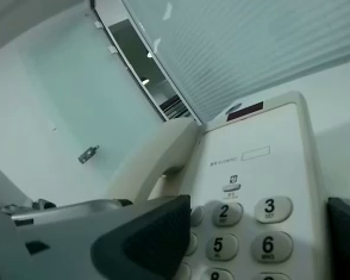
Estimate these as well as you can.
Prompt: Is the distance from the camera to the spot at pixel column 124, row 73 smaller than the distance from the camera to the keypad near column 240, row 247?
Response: no

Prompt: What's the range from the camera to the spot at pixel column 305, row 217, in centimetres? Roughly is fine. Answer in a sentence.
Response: The distance from the camera to the spot at pixel column 305, row 217 is 6 centimetres.

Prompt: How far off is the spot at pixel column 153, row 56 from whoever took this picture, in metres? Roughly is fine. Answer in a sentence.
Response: From the viewpoint of this photo, the spot at pixel column 153, row 56 is 1.08 metres away.

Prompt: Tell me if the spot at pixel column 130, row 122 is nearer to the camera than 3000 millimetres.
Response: yes

